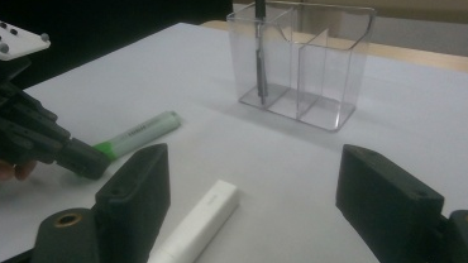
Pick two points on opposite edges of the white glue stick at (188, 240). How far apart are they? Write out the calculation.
True size ≈ 2.3 cm
Endpoints: (174, 229), (201, 250)
Apparent size = sqrt((201 - 174)^2 + (250 - 229)^2) = 34 px
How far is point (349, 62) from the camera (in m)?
0.224
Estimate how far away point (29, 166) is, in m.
0.241
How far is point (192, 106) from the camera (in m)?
0.343
